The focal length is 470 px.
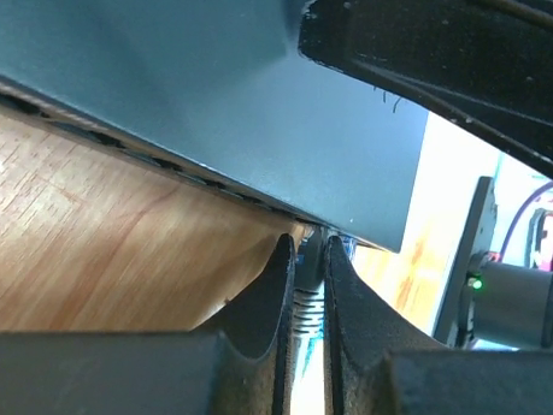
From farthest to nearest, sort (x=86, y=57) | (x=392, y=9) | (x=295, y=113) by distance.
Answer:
(x=295, y=113)
(x=392, y=9)
(x=86, y=57)

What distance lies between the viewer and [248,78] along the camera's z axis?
9.3cm

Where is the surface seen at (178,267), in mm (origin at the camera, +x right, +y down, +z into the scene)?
(-24, 15, 121)

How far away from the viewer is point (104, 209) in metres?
0.101

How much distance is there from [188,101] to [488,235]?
381 millimetres

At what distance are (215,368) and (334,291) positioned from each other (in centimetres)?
6.8

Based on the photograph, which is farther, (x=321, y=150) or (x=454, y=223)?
(x=454, y=223)

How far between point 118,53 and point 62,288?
5.0 centimetres

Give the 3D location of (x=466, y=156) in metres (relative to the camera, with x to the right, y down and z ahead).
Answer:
(0.146, -0.039, 0.349)

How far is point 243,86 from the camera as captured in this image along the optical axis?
0.304ft

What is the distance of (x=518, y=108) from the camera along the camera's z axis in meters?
0.084

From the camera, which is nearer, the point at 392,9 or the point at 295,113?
the point at 392,9

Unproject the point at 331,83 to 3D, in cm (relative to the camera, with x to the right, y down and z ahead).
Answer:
(1.4, -3.2, 12.0)

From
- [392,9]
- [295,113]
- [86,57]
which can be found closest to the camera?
[86,57]

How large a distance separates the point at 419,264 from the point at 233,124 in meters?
0.226

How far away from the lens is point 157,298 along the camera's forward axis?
117 millimetres

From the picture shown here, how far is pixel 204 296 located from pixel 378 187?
0.066 m

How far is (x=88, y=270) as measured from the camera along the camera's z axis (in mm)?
100

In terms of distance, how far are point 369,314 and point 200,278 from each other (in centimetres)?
5.5

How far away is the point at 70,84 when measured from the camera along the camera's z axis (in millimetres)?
64

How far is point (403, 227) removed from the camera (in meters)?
0.179

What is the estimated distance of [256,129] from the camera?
9.8 cm

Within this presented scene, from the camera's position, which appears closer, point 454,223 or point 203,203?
point 203,203
